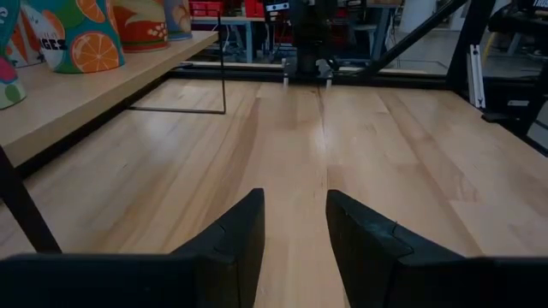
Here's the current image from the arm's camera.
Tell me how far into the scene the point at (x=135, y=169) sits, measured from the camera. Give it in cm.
approx. 37.6 cm
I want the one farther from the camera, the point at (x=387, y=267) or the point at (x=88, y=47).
the point at (x=88, y=47)
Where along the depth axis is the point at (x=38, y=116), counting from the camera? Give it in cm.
approx. 16.1 cm
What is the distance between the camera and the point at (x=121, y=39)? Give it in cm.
approx. 30.4 cm
